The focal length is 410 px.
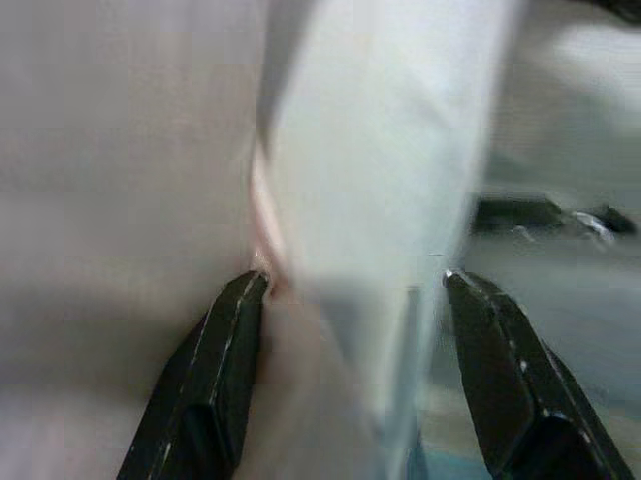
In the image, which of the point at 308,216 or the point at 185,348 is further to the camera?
the point at 308,216

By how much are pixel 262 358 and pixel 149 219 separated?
0.145ft

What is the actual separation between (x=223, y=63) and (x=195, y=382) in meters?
0.06

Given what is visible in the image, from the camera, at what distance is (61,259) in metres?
0.07

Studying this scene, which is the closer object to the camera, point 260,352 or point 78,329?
point 78,329

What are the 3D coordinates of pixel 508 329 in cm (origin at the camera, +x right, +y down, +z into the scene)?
(3.7, 1.8, 8.2)

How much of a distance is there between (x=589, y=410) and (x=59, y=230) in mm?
101

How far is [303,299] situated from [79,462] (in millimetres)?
60

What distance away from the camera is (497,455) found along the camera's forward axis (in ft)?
0.24

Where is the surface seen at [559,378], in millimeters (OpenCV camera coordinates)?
(42, 24, 73)

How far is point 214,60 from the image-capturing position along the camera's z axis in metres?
0.08

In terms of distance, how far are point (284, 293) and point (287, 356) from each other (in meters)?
0.02

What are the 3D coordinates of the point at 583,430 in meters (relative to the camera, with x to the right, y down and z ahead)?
(0.041, 0.030, 0.064)

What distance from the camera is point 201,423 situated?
2.78 inches

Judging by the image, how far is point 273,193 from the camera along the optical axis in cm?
12.1

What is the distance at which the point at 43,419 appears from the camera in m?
0.07

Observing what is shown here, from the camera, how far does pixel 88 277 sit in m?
0.07

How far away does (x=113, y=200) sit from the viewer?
0.245 feet

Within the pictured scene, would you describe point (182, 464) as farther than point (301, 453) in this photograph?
No

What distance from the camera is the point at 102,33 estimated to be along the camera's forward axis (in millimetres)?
64

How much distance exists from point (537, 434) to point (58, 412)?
0.256 ft
